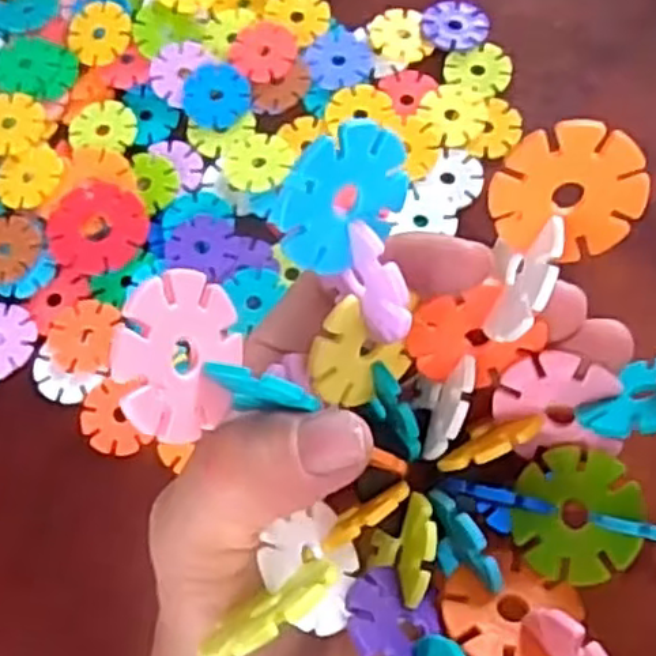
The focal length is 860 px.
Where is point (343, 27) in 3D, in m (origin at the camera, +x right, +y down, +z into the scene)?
(0.008, -0.144, 0.414)

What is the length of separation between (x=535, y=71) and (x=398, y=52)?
0.213 feet

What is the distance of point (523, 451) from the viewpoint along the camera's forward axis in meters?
0.216

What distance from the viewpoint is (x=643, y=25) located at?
1.317ft

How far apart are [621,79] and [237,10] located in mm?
184

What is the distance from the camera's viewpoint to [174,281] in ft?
0.531

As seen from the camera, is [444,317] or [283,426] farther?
[444,317]

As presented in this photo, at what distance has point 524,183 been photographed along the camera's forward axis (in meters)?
0.180

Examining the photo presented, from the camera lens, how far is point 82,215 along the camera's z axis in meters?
0.382

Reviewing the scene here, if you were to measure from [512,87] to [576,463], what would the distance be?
242 millimetres

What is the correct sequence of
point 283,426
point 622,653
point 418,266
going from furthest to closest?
point 622,653 > point 418,266 > point 283,426

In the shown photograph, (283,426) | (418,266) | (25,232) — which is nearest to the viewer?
(283,426)

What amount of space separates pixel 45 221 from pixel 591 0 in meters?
0.276

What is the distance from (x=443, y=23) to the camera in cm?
41.1

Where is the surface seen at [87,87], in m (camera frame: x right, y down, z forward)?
(-0.113, -0.113, 0.408)

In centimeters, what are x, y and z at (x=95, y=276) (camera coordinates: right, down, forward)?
(-10.0, -2.2, 37.4)

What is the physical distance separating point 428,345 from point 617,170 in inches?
2.32

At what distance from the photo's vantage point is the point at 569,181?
179 millimetres

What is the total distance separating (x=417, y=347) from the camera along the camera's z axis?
20.7 cm

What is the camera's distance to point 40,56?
0.410 meters

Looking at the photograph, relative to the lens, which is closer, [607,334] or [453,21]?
[607,334]

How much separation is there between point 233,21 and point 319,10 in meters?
0.042
